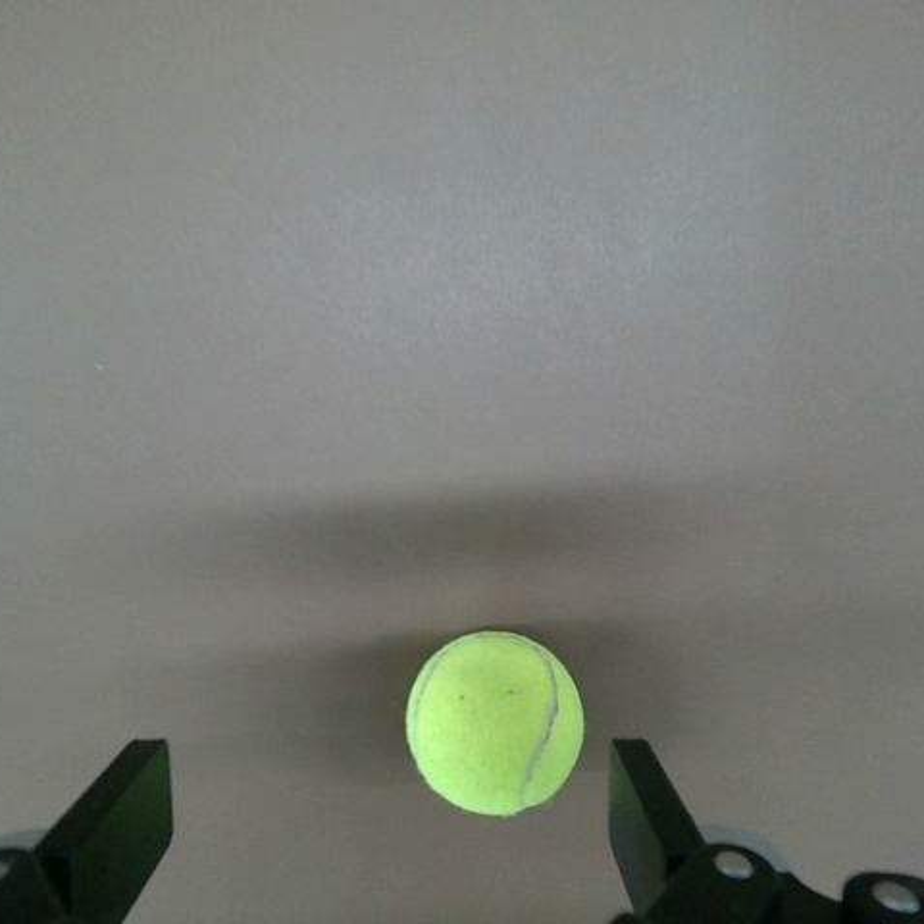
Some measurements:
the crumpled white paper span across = no crumpled white paper in this image
